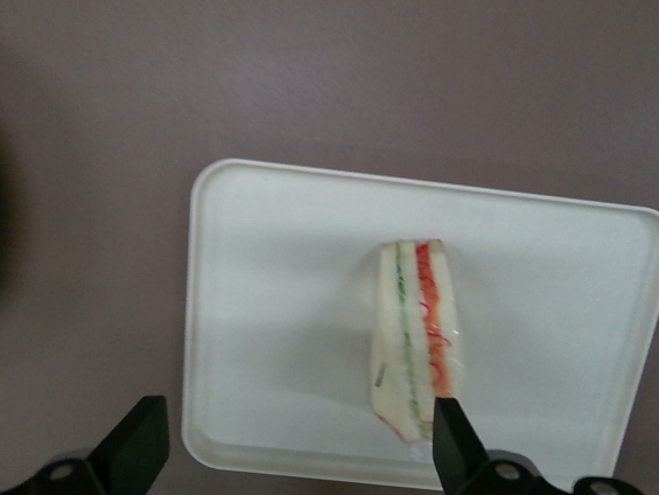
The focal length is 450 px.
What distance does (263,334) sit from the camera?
37.5cm

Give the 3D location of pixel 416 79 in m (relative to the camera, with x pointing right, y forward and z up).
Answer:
(0.065, 0.335, 0.124)

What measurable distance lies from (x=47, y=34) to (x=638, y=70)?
1.422 feet

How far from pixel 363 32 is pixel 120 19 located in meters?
0.176

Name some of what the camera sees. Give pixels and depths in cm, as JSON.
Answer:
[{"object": "bare tabletop", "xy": [336, 77], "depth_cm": 33.6}]

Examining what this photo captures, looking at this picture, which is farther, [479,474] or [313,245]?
[313,245]

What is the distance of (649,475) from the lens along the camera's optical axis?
0.396m

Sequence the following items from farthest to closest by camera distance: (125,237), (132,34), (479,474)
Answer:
(125,237)
(132,34)
(479,474)

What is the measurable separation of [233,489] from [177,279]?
201mm

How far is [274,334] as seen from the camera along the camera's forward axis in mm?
375

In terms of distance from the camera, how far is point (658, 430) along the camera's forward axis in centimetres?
38.7

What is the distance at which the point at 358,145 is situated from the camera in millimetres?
345

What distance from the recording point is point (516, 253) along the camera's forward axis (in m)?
0.358

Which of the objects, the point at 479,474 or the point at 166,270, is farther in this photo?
the point at 166,270

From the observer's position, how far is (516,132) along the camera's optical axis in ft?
1.117

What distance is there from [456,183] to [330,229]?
10.4 cm

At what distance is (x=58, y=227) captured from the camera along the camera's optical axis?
36.1cm

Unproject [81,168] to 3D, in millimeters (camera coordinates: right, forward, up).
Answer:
(-192, 352, 61)
